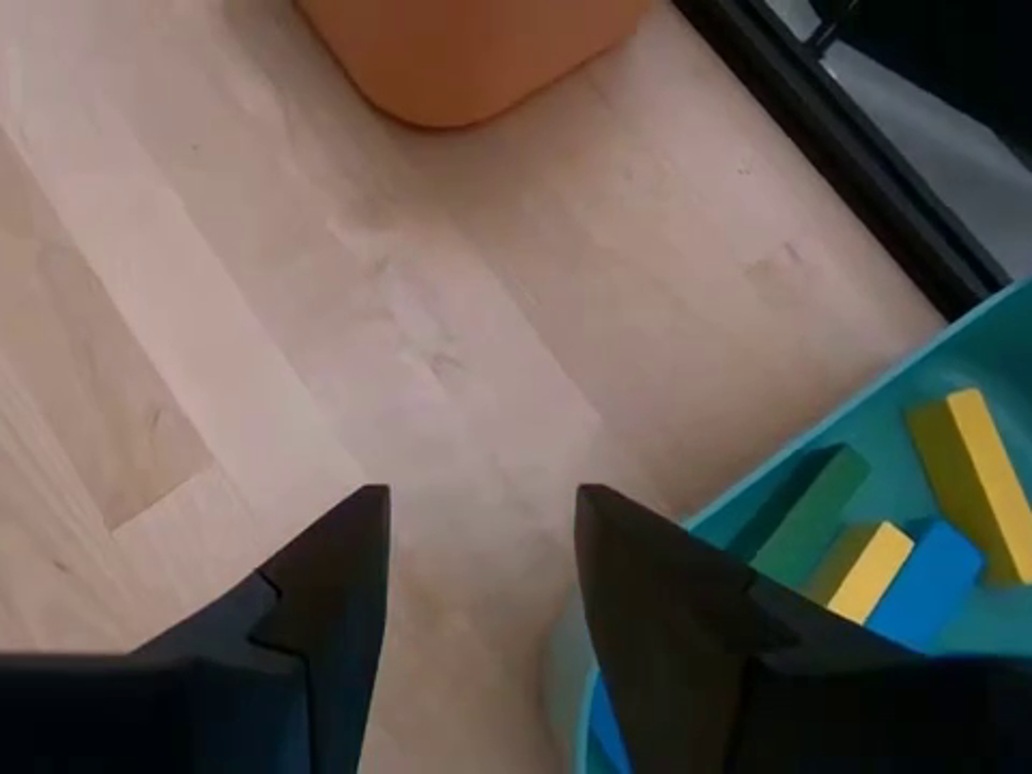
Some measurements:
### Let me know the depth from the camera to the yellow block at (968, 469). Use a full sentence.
The photo places the yellow block at (968, 469) at a depth of 270 mm.

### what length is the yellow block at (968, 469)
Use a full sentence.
Measured end to end, the yellow block at (968, 469) is approximately 72 mm.

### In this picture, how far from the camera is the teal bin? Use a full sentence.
The camera is separated from the teal bin by 276 mm.

